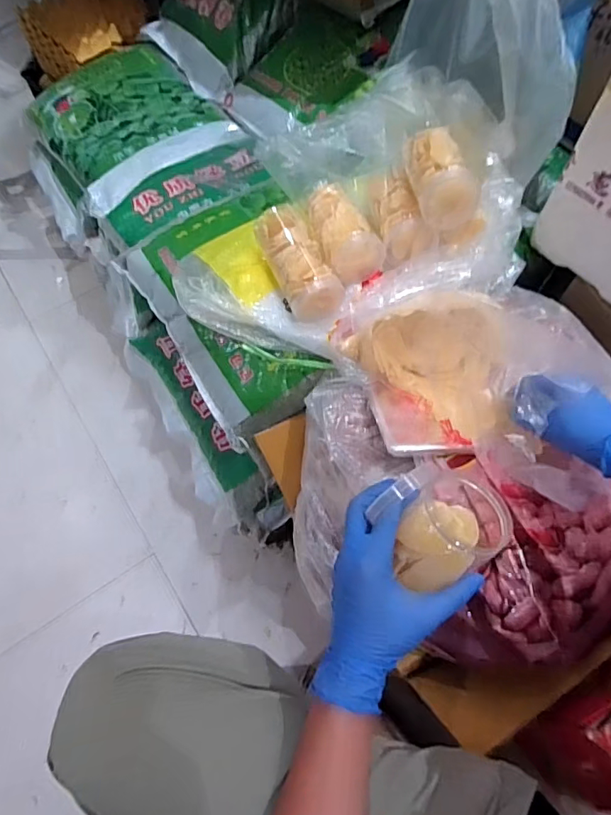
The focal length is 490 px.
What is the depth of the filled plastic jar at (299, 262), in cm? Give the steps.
Opposite edges: (265, 210), (327, 317)
True size: about 17.4 cm
Apparent size = sqrt((327 - 265)^2 + (317 - 210)^2) = 124 px
Depth = focal length * true size / apparent size = 490 * 17.4 / 124 = 68.8 cm
